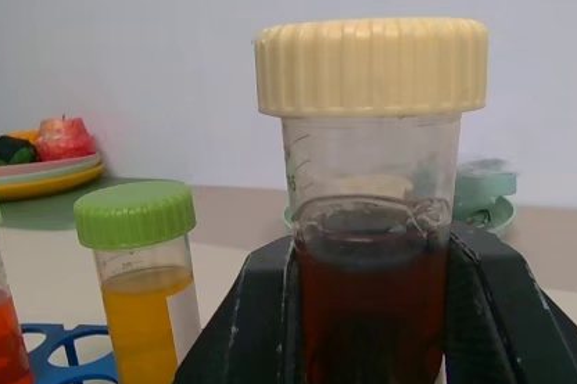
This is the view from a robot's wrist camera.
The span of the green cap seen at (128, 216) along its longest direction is three centimetres.
